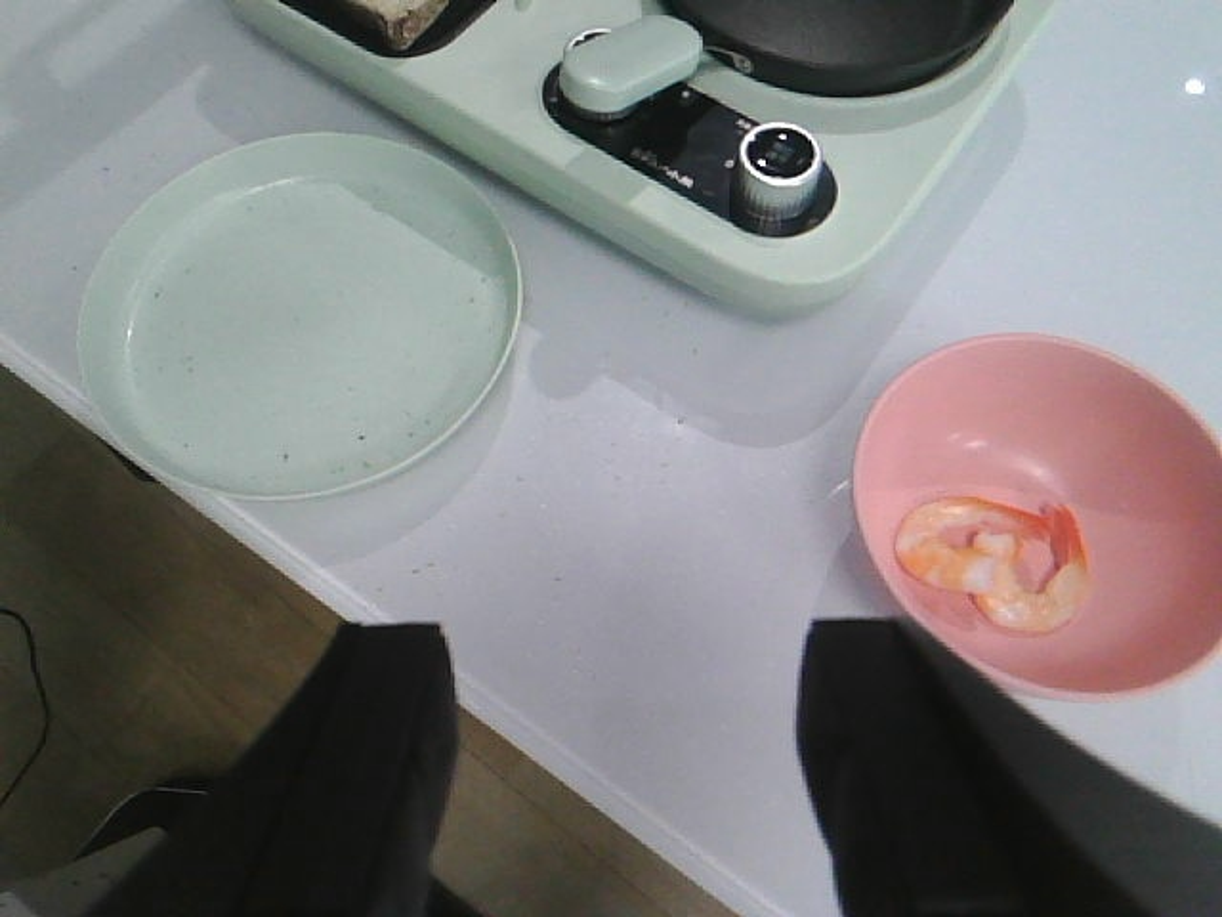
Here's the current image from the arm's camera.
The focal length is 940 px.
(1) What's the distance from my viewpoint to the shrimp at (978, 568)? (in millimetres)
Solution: around 349 mm
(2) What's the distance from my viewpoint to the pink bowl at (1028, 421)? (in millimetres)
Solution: around 372 mm
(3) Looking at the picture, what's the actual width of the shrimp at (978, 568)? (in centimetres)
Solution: around 4.5 cm
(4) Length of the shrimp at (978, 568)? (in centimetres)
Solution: around 7.1 cm
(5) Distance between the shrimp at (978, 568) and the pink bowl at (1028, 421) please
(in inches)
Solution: around 2.6 in
